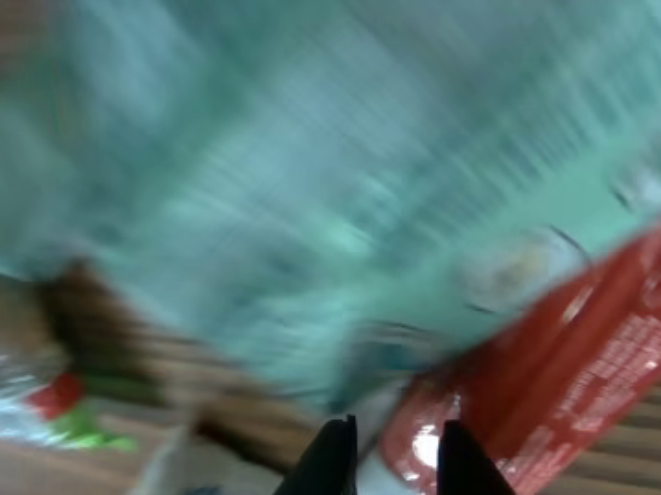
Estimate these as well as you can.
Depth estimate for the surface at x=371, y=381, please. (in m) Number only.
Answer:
0.073
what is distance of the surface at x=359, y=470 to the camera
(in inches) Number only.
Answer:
3.7
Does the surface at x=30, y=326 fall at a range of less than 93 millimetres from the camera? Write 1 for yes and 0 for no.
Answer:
0
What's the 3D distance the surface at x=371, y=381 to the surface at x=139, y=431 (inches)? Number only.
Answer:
4.5
